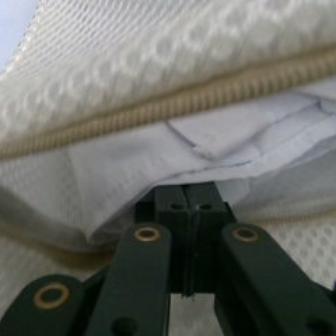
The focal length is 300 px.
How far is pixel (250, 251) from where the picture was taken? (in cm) It's roughly 6.7 cm from the lens.
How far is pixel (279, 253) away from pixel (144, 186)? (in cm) It's about 4.1 cm.
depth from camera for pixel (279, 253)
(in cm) Close to 6.6 cm.
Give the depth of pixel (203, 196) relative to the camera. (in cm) Approximately 8.6 cm.
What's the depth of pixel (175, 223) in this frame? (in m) Pixel (175, 223) sits about 0.080 m away.
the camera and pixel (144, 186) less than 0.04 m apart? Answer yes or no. No.
